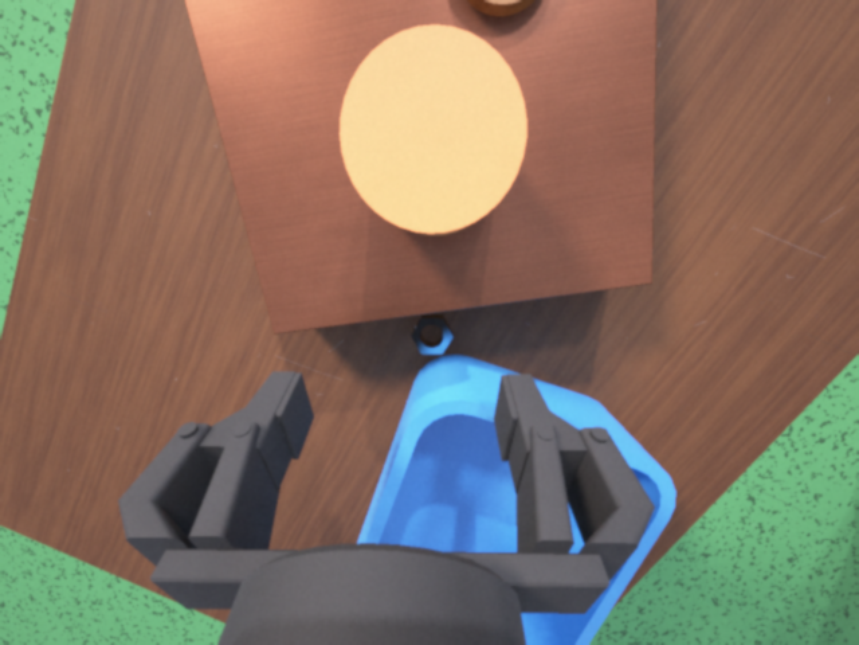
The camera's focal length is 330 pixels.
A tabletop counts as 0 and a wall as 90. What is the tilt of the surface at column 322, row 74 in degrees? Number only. 0
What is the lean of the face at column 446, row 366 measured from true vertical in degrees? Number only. 0
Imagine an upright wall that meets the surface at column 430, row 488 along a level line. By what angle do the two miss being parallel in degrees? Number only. 90
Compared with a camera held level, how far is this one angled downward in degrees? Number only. 76
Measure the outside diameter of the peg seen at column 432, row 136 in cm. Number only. 5.0
